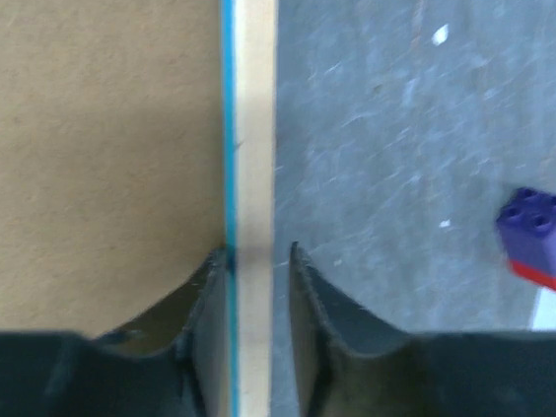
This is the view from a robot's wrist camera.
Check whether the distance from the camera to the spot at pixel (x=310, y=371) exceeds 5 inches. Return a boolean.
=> false
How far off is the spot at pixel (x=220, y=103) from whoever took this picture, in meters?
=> Roughly 0.139 meters.
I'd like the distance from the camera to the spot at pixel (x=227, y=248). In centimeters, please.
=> It's 15.6 centimeters away.
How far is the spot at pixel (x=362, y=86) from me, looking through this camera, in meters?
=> 0.179 meters from the camera.
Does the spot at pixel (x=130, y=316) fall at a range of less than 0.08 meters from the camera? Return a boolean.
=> false
